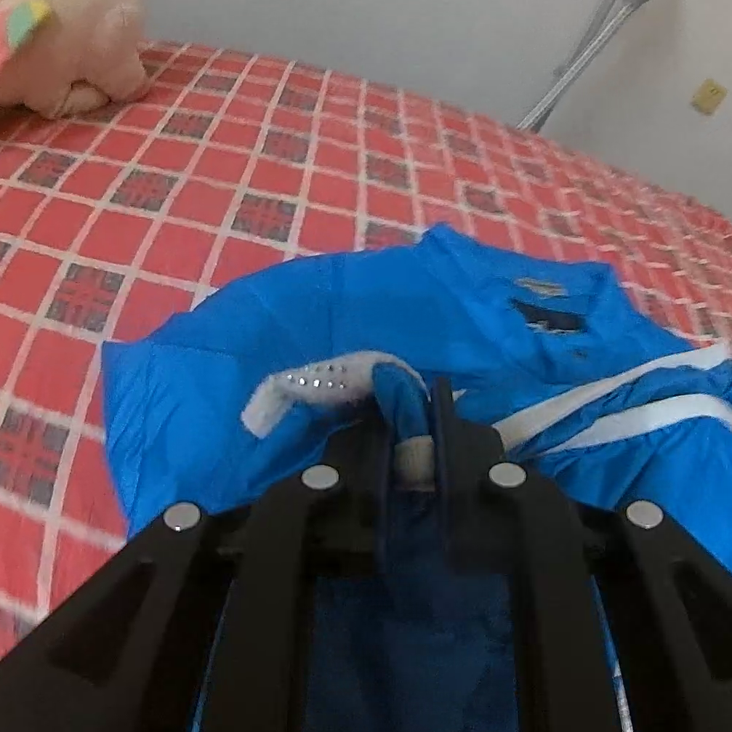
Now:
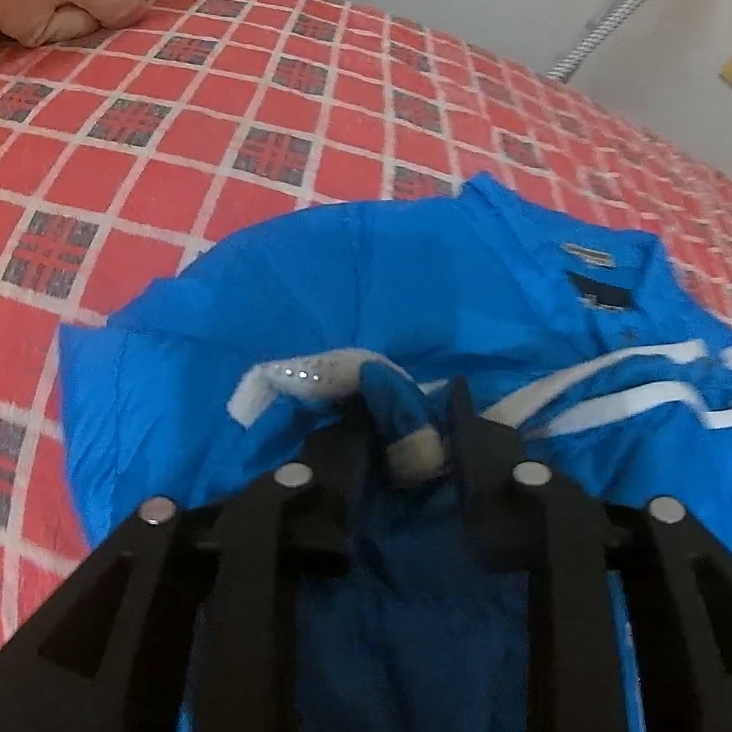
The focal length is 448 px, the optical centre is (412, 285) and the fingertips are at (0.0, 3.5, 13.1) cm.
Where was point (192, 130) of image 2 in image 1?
[197, 197]
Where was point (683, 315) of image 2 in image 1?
[637, 335]
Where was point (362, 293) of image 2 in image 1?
[333, 324]
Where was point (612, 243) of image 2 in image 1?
[564, 274]
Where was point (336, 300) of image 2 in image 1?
[315, 331]
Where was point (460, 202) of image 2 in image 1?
[418, 248]
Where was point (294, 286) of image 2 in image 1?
[279, 319]
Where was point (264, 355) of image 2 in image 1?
[277, 367]
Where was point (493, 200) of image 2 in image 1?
[447, 245]
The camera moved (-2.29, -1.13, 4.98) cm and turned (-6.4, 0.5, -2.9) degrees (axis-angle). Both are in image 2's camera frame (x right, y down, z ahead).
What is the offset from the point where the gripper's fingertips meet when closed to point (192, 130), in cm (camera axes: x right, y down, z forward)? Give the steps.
Match in image 1: (197, 197)
Lens distortion: too large to triangulate
Depth ≈ 23.1 cm
Right of the camera ≈ -13.0 cm
Down from the camera ≈ -9.2 cm
From the fingertips = (right, down, depth) − fingertips = (-13.0, -9.2, 23.1) − (0.0, 3.5, 13.1) = (-13.0, -12.7, 10.0) cm
Is that point where the fingertips would close? no
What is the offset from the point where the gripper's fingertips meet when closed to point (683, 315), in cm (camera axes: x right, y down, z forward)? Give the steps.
Match in image 1: (637, 335)
Lens distortion: too large to triangulate
Depth ≈ 29.6 cm
Right of the camera ≈ 20.7 cm
Down from the camera ≈ 2.3 cm
From the fingertips = (right, down, depth) − fingertips = (20.7, 2.3, 29.6) − (0.0, 3.5, 13.1) = (20.7, -1.2, 16.5) cm
Is that point where the fingertips would close? no
